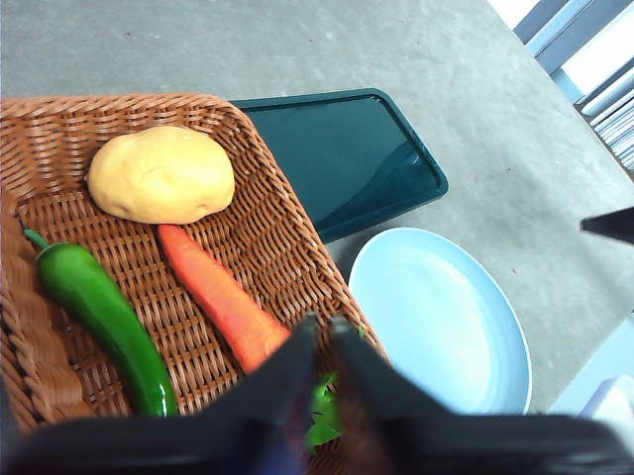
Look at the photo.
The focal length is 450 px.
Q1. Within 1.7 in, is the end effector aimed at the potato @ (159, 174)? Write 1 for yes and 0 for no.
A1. 0

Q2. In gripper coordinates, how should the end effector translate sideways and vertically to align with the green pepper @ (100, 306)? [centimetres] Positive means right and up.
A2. -12.4, -5.1

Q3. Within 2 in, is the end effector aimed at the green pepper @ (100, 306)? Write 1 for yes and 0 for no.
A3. 0

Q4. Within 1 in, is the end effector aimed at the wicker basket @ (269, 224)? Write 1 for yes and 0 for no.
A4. 0

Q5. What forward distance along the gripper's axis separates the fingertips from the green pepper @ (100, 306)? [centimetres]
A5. 10.6

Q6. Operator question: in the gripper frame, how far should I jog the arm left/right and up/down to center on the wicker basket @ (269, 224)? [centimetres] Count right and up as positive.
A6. -4.1, -3.6

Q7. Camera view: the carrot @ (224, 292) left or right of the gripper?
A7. left

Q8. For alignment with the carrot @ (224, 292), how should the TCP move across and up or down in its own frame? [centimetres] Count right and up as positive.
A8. -6.4, -6.2

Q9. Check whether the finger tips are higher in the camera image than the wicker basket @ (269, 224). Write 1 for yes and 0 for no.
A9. 0

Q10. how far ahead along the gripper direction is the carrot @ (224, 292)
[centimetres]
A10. 14.4

